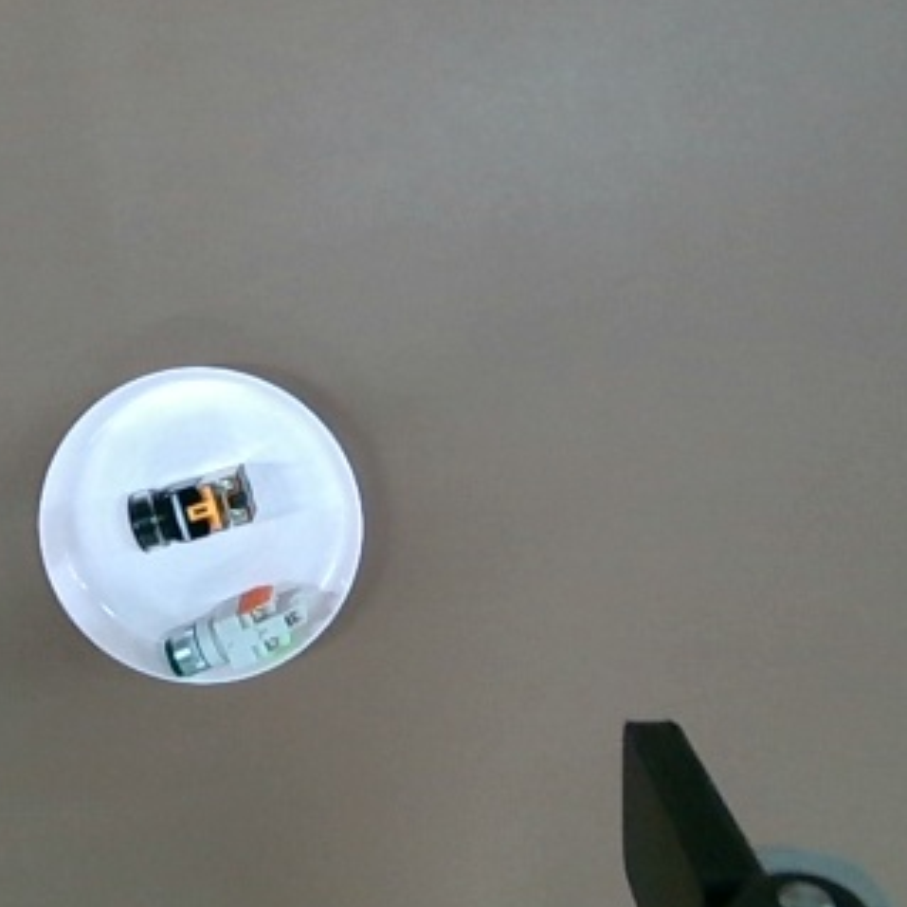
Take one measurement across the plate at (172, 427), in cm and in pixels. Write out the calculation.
Actual size: about 18.4 cm
Edges: (41, 526), (362, 526)
Size in pixels = 362 - 41 = 321 px
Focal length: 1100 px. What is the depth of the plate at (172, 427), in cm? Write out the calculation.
Distance from the camera = focal length * actual size / size in pixels = 1100 * 18.4 / 321 = 63.1 cm
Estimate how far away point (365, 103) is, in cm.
62.3
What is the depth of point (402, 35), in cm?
62.0
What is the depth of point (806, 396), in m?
0.637
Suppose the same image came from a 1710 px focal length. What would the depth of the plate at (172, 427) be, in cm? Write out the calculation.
Distance from the camera = focal length * actual size / size in pixels = 1710 * 18.4 / 321 = 98.0 cm
